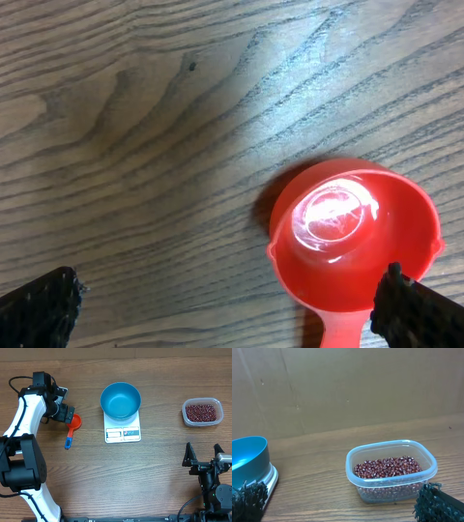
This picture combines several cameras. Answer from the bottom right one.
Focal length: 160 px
Q1. How far away from the viewer does the surface at [432, 446] sit?
A1. 43.9 cm

Q2. Tell me the distance between the surface at [432, 446] and the tub near [390, 470].
A2. 19.9 cm

Q3. 70 cm: is the brown cardboard wall near [335, 387] farther than that from the camera?
A3. no

Q4. Farther one, the tub near [390, 470] or the surface at [460, 442]?
A4. the surface at [460, 442]

Q5. Check: the surface at [272, 369] nearer than 40 cm to camera?
A5. no

Q6. How much distance separates the camera from the surface at [312, 435]?
A6. 62.9 cm

Q7. Find the depth of the surface at [400, 403].
A7. 60.4 cm

